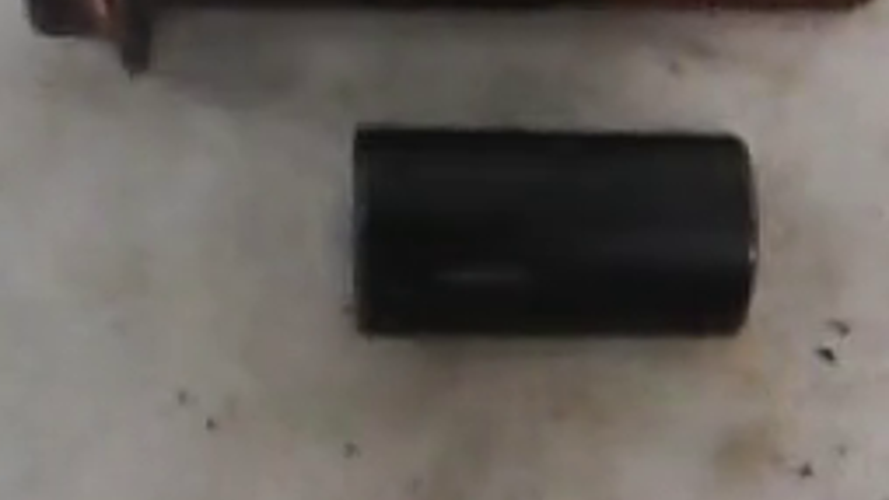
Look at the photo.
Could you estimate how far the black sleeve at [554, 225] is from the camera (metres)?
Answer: That's 0.14 m.
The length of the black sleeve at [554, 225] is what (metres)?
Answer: That's around 0.03 m.
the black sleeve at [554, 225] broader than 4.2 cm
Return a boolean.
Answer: false
